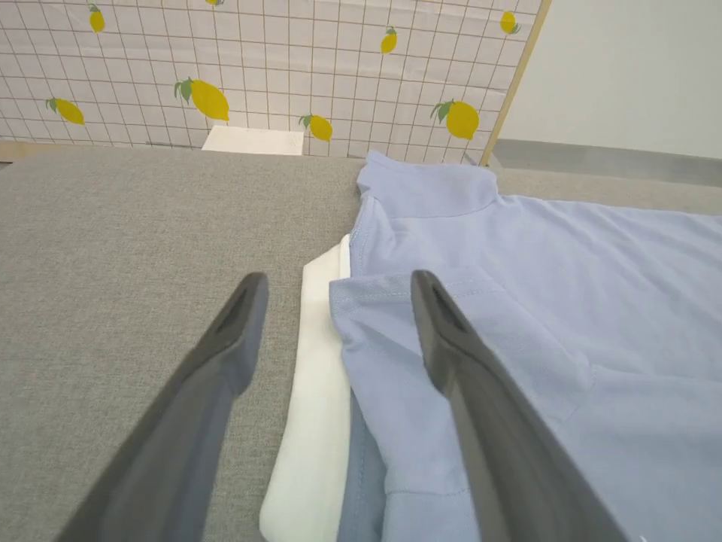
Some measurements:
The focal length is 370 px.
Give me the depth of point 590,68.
About 98.2 centimeters
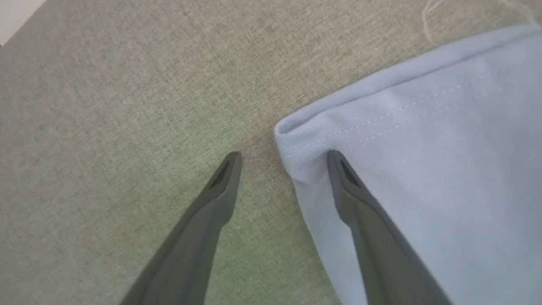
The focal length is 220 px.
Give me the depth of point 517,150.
About 8.6 centimeters
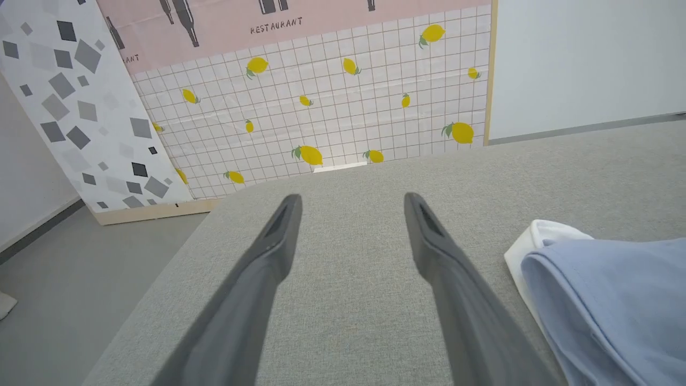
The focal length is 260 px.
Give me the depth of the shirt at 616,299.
About 16.7 centimeters
